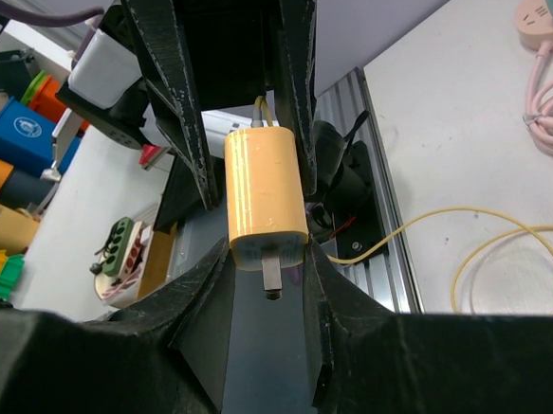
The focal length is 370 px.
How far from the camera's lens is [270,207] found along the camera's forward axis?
122 mm

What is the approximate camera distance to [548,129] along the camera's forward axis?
367 millimetres

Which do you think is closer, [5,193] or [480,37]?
[480,37]

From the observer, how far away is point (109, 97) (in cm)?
40.4

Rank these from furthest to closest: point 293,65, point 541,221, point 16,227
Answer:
point 16,227
point 541,221
point 293,65

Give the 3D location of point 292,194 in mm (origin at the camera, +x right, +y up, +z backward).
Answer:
(6, 4, -127)

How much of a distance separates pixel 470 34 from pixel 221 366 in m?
0.587

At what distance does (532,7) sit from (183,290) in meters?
0.537

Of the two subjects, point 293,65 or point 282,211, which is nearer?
point 282,211

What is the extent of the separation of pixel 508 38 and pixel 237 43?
1.479 feet

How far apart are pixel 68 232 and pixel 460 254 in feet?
6.876

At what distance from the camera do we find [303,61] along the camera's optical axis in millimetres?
146

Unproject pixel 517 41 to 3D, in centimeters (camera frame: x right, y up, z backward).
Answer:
(30.3, 20.9, -45.6)

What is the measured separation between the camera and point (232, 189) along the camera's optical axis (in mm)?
128

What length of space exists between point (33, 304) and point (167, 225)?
4.078ft

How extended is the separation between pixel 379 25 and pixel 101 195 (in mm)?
1872

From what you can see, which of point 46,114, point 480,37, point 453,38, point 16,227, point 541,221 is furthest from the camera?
point 46,114

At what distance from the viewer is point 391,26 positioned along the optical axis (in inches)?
25.03

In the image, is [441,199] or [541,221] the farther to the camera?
[441,199]

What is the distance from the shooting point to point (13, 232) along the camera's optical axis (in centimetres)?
212.9

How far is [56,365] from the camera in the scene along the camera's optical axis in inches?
1.40

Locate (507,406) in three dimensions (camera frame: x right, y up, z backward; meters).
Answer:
(0.018, -0.016, -0.029)

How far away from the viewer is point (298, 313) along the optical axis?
525 millimetres
